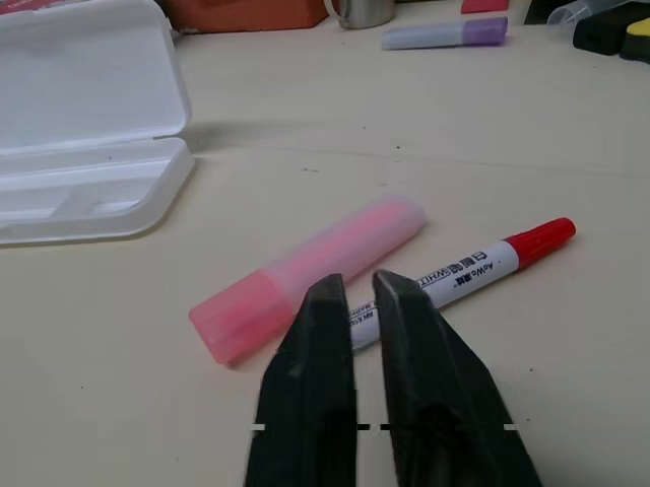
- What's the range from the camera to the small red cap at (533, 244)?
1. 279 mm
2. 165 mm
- 2. 165 mm
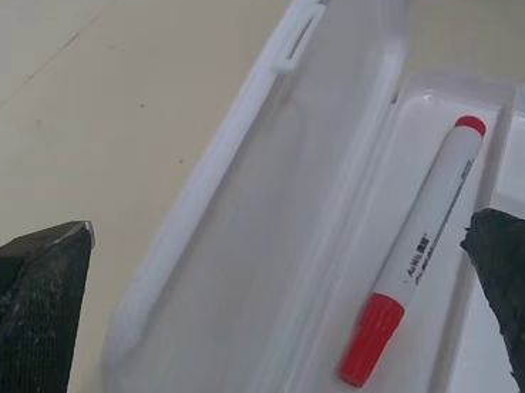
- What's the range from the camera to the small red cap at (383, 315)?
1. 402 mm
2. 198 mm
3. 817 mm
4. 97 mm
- 2. 198 mm
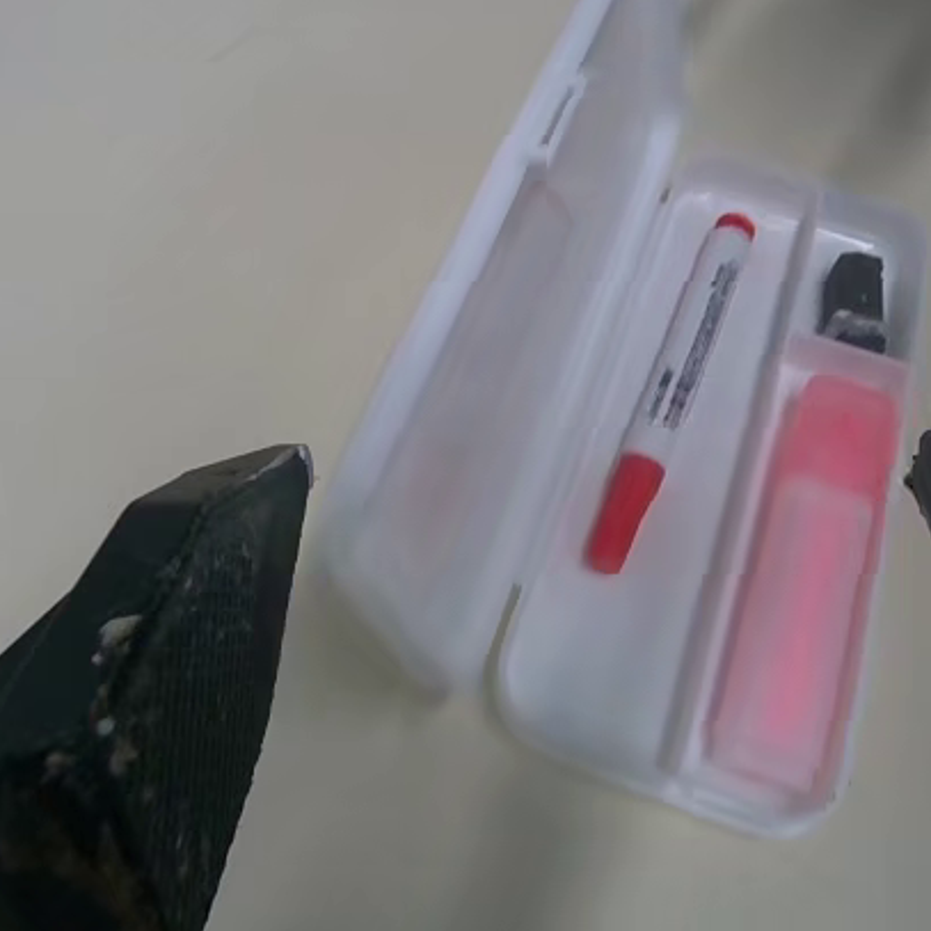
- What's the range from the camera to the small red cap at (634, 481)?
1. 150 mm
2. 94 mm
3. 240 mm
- 3. 240 mm
